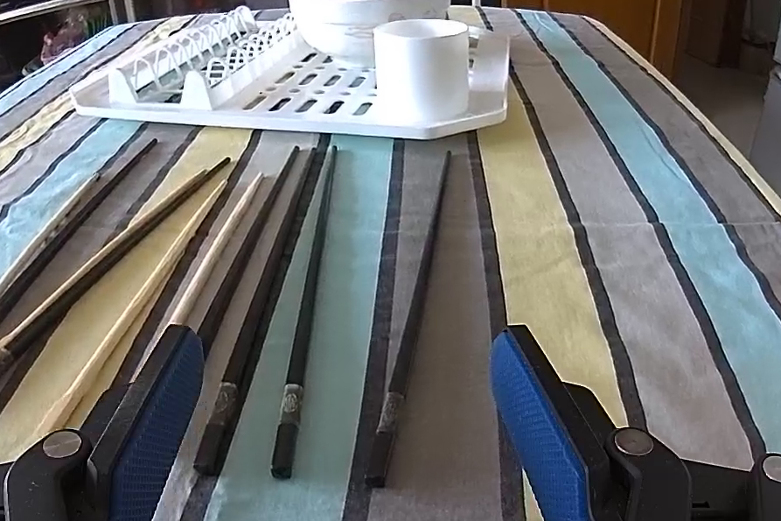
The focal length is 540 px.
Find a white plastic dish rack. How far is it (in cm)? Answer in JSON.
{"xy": [237, 71], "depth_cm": 45.3}
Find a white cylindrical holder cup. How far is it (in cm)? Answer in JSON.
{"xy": [421, 55], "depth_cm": 34.6}
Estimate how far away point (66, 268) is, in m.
0.266
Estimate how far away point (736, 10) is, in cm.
249.7
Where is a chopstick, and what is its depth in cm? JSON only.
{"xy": [378, 467], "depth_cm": 16.4}
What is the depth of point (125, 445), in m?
0.074
